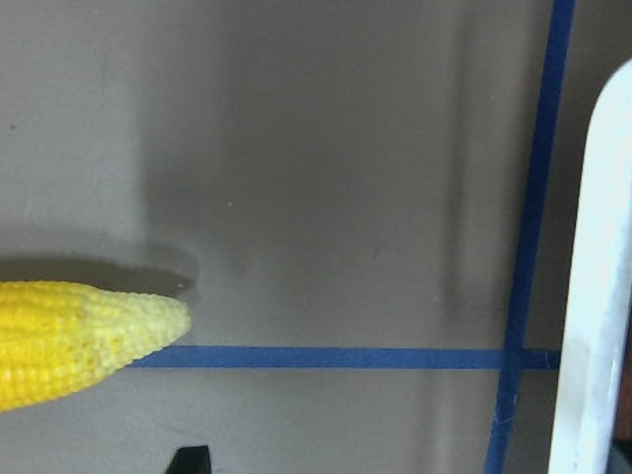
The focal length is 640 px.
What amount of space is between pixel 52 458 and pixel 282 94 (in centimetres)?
18.5

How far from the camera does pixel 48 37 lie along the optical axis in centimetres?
24.1

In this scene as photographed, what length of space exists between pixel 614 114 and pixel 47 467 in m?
0.267

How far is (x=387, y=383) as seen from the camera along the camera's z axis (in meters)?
0.302

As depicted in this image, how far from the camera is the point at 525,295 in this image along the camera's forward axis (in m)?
0.300

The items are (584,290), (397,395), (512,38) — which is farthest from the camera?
(397,395)

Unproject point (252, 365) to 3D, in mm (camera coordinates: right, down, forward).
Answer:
(-28, 57, 288)

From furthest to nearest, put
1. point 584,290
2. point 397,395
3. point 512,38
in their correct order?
1. point 397,395
2. point 512,38
3. point 584,290

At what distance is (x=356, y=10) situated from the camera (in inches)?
10.07

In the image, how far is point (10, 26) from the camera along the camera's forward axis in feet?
0.779

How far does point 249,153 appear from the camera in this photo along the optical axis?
26.4cm

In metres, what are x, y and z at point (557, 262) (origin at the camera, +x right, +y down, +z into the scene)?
(0.115, 0.012, 0.297)

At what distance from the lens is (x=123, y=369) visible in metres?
0.279

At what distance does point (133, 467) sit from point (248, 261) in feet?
0.355

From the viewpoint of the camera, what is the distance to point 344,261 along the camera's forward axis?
0.927 ft

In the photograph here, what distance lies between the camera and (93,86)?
24.9 centimetres

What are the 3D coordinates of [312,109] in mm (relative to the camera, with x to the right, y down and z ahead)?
(-1, -52, 263)

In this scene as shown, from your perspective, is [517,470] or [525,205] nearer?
[525,205]

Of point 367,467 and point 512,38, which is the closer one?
point 512,38

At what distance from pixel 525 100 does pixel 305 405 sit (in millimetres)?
170

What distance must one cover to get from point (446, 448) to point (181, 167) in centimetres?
18.9

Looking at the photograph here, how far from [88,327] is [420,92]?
16.0cm
